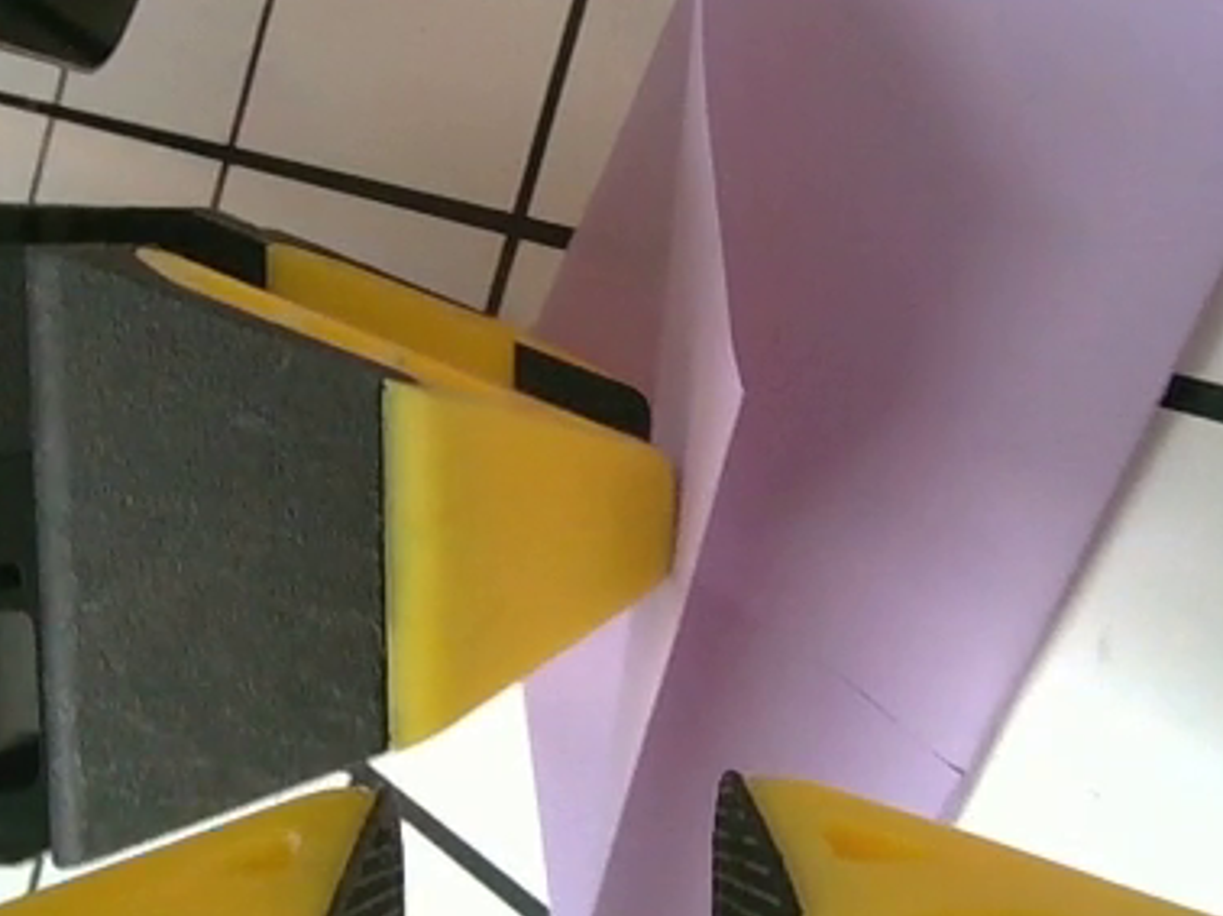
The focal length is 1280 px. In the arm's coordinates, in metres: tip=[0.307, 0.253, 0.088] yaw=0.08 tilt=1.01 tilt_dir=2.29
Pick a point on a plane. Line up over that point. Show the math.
Plane: at (956, 305)
Spot straight below the gripper: (1021, 808)
Offset right in the image ≈ 0.000 m
Offset up in the image ≈ 0.060 m
Image right, in the arm's axes = (cos(yaw), sin(yaw)) = (cos(0.08), sin(0.08)) = (0.997, 0.080)
Image up, in the arm's axes = (-sin(yaw), cos(yaw)) = (-0.080, 0.997)
Move = offset right * image right + offset up * image up = 0.000 * (0.997, 0.080) + 0.060 * (-0.080, 0.997) = (-0.005, 0.060) m
Target = tip + move = (0.307, 0.253) + (-0.005, 0.060) = (0.302, 0.313) m
Length of the move = sqrt((-0.005)^2 + 0.060^2) = 0.060 m
Lined up before the move (within 0.02 m)? 0.060 >= 0.02, so no
